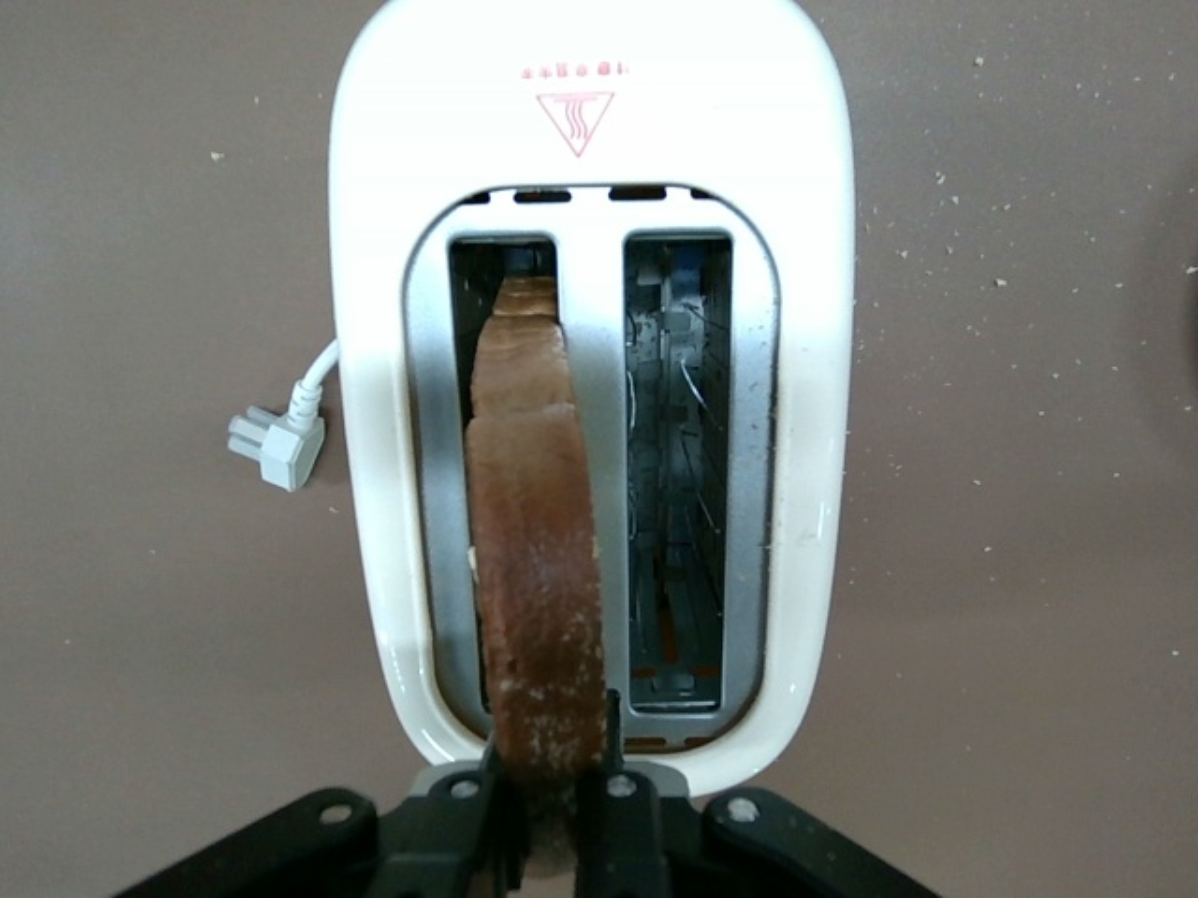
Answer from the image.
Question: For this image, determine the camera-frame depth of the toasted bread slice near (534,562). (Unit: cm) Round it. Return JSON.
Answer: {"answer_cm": 11}

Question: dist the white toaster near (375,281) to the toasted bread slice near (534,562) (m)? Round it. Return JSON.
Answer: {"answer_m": 0.09}

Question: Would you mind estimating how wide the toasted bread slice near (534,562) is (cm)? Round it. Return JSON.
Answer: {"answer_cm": 2}

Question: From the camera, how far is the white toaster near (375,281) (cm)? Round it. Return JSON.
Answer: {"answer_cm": 17}

